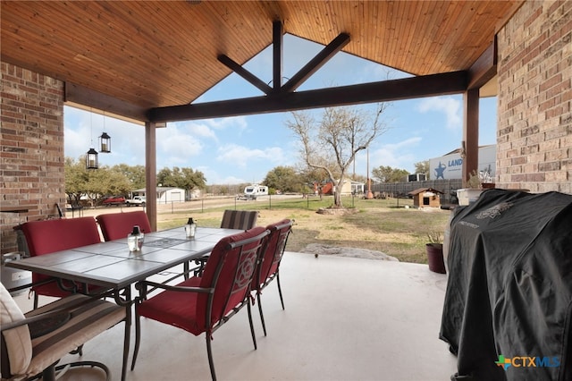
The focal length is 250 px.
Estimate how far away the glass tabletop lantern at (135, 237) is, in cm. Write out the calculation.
Edges: (136, 225), (135, 252)
Real size ~ 22.9 cm
Apparent size = sqrt((136 - 135)**2 + (252 - 225)**2) = 27 px
Distance = focal length * real size / apparent size = 250 * 22.9 / 27 = 212.0 cm
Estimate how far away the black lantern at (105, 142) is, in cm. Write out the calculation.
Edges: (104, 132), (105, 153)
Real size ~ 34.4 cm
Apparent size = sqrt((105 - 104)**2 + (153 - 132)**2) = 21 px
Distance = focal length * real size / apparent size = 250 * 34.4 / 21 = 409.5 cm
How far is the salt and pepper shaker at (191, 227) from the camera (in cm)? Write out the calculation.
Edges: (191, 217), (189, 238)
Real size ~ 23.2 cm
Apparent size = sqrt((191 - 189)**2 + (238 - 217)**2) = 21 px
Distance = focal length * real size / apparent size = 250 * 23.2 / 21 = 276.2 cm
